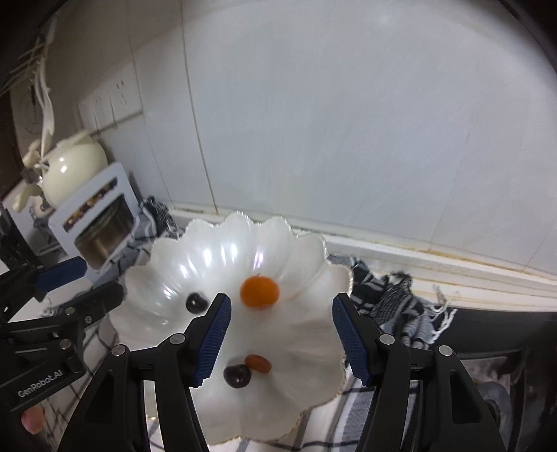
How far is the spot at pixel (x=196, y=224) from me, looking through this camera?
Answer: The depth is 11.5 in.
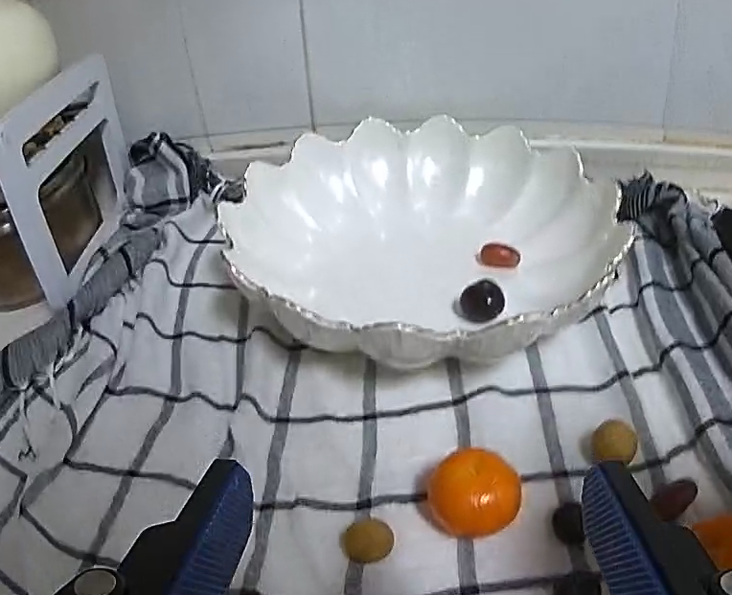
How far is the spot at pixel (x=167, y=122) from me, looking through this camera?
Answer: The depth is 21.1 in.
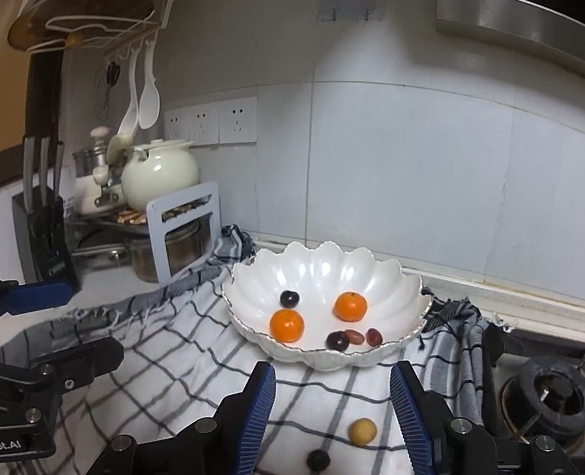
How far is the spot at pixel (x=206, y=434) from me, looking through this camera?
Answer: The depth is 2.6 in.
